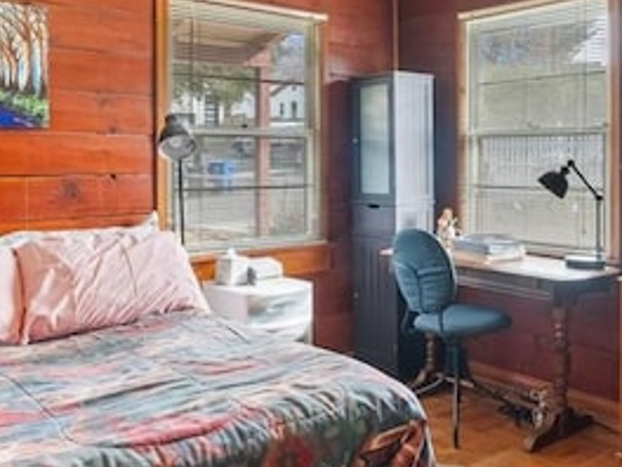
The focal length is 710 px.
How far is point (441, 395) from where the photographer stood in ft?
12.9

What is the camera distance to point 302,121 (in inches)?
159

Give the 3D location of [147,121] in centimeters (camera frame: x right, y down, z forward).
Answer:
(-77, -55, 349)

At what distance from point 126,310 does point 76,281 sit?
0.66ft

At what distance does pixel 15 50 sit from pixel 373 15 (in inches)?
80.8

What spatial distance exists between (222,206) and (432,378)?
1501 mm

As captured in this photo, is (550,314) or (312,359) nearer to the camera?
(312,359)

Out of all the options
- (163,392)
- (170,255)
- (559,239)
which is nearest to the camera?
(163,392)

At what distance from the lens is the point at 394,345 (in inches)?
156

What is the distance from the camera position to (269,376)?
2024mm

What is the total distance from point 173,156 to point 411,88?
54.9 inches

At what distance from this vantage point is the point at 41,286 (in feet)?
8.73

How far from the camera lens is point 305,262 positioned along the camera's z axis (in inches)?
160

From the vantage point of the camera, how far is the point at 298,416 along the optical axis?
70.0 inches

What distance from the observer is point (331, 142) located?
13.5 ft

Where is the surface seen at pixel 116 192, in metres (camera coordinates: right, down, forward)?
(-0.89, -0.21, 3.43)

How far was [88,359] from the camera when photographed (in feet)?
7.62

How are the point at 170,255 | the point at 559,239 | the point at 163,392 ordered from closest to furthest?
the point at 163,392, the point at 170,255, the point at 559,239

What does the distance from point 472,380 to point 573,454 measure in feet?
2.98

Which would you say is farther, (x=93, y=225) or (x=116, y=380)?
(x=93, y=225)

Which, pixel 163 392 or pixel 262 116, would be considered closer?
pixel 163 392

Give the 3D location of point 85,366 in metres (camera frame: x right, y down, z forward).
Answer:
(-0.65, 0.38, 2.24)

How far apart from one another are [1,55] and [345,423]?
2.21m
